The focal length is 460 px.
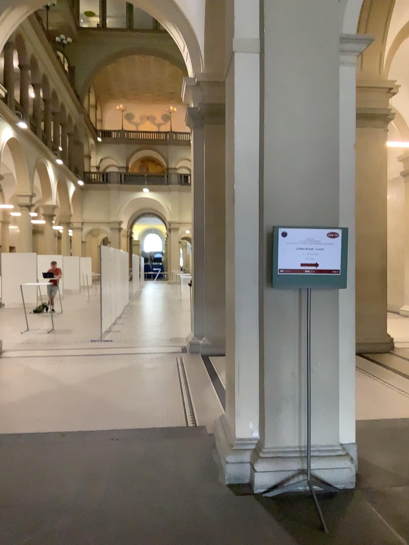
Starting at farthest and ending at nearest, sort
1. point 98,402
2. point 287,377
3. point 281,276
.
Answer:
point 98,402 > point 287,377 > point 281,276

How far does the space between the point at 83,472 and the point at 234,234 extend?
2.09m

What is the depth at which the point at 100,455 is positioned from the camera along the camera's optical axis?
3.68 meters

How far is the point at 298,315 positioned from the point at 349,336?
54 centimetres

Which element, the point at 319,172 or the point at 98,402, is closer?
the point at 319,172

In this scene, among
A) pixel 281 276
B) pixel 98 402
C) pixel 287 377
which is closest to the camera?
pixel 281 276

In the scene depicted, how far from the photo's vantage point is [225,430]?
11.3 feet

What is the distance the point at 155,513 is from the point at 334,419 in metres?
1.42

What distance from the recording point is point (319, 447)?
10.6ft

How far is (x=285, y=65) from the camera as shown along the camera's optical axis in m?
3.21

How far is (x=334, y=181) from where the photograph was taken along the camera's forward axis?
333cm

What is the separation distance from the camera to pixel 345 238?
10.1 ft

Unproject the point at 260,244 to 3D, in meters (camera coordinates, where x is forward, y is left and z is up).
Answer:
(3.24, -0.40, 0.15)

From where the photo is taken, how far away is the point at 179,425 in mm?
4316

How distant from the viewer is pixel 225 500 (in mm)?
3010

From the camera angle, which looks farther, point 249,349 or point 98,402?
point 98,402

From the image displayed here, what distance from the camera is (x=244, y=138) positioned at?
10.9ft

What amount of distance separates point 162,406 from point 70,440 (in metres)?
1.02

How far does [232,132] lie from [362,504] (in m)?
2.70

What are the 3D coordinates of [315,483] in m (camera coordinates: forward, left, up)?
(3.12, -0.76, -1.48)

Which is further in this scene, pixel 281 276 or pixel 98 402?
pixel 98 402

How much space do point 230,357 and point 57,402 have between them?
7.38ft

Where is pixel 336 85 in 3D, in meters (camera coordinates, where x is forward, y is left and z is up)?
(3.32, -0.97, 1.32)
